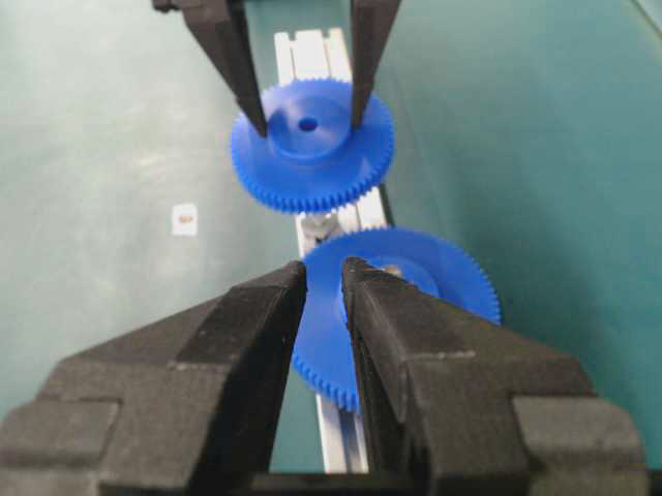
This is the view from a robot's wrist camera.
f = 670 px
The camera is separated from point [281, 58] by 57.5 cm.
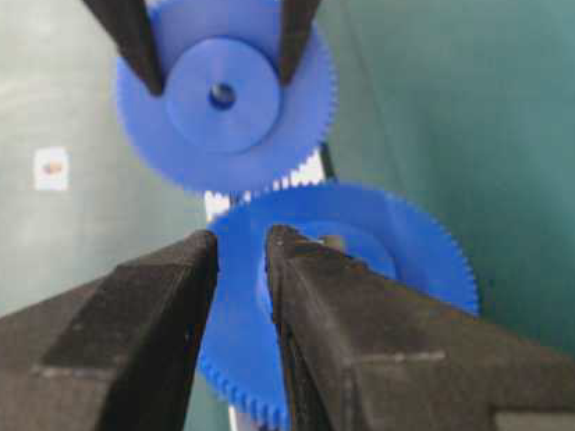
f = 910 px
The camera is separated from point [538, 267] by 43.7 cm.
